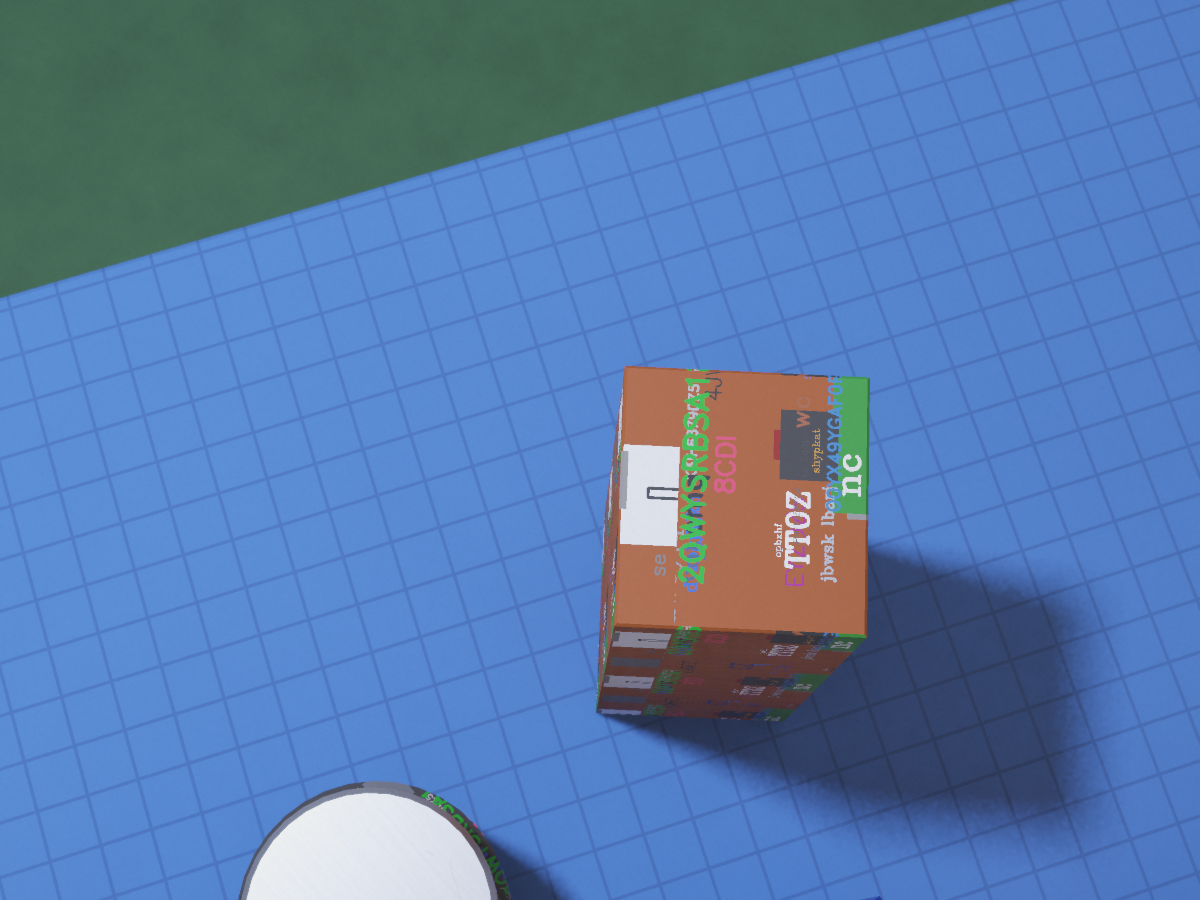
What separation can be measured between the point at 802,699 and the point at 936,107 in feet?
0.853

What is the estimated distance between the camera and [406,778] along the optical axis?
764mm

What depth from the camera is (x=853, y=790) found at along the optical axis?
76.8 centimetres

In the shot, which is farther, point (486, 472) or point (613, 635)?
point (486, 472)

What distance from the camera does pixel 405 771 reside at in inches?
30.12

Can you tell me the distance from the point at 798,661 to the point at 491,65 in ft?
3.879

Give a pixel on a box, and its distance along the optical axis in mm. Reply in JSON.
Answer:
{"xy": [732, 541], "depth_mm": 578}

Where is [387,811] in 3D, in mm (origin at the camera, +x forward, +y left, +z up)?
(667, 67, -114)

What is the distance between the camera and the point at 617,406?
0.799 metres

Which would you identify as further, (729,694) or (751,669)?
(729,694)

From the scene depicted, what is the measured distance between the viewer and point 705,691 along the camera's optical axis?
698 millimetres

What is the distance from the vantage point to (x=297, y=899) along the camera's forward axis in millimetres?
659

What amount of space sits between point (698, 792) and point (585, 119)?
1036mm

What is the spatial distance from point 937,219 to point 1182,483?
0.452 feet

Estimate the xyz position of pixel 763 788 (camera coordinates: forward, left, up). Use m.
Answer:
(0.767, -0.060, -0.123)

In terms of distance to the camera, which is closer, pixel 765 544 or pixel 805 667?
pixel 765 544

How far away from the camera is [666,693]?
707 millimetres

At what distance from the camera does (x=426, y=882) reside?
26.05 inches
